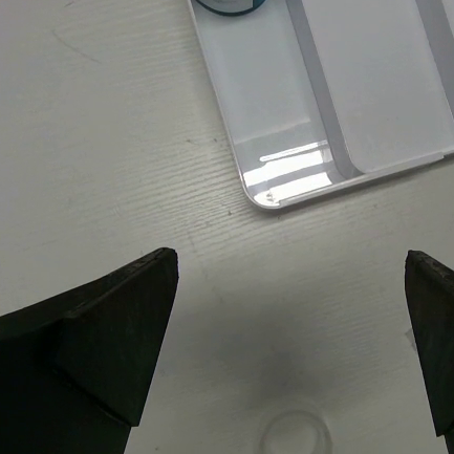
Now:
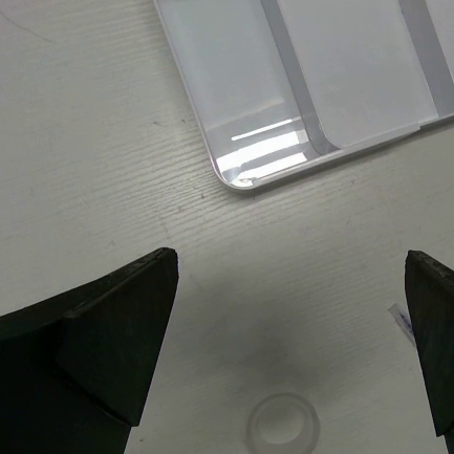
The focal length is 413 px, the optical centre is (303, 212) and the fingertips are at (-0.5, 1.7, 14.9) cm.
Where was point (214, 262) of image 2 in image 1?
[236, 277]
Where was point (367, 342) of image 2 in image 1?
[383, 364]
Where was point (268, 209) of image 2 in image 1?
[292, 228]
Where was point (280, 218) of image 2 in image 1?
[303, 238]
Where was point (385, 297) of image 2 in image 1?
[402, 321]
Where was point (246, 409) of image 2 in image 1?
[260, 425]
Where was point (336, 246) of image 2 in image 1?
[355, 268]
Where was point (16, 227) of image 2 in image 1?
[52, 233]
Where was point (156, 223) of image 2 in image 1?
[184, 237]
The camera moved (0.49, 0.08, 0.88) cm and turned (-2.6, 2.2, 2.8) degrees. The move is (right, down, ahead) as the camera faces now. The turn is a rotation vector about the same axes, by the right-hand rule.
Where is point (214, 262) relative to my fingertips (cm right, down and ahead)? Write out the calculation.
In image 1: (236, 277)
Lens distortion: small
Corrected for the turn = (236, 277) rotated by (2.6, -2.2, -2.8) degrees = (223, 262)
Disparity in x = 223 - 214 = 9 px, too small to triangulate
Depth ≈ 28.7 cm
Right of the camera = (x - centre x) · depth / focal length = (214 - 303) · 28.7 / 413 = -6.2 cm
Down from the camera = (y - centre y) · depth / focal length = (262 - 212) · 28.7 / 413 = 3.5 cm
From the fingertips = (right, down, depth) - fingertips = (-6.2, 3.5, 28.7) - (-0.5, 1.7, 14.9) = (-5.7, 1.8, 13.8) cm
Would closing now pinch that exact spot? no
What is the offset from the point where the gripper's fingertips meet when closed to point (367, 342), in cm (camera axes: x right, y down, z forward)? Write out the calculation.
In image 1: (383, 364)
Lens distortion: small
Corrected for the turn = (383, 364) rotated by (2.6, -2.2, -2.8) degrees = (372, 339)
Disparity in x = 372 - 367 = 5 px, too small to triangulate
Depth ≈ 30.3 cm
Right of the camera = (x - centre x) · depth / focal length = (367 - 303) · 30.3 / 413 = 4.7 cm
Down from the camera = (y - centre y) · depth / focal length = (342 - 212) · 30.3 / 413 = 9.5 cm
From the fingertips = (right, down, depth) - fingertips = (4.7, 9.5, 30.3) - (-0.5, 1.7, 14.9) = (5.2, 7.8, 15.4) cm
Would closing now pinch that exact spot? no
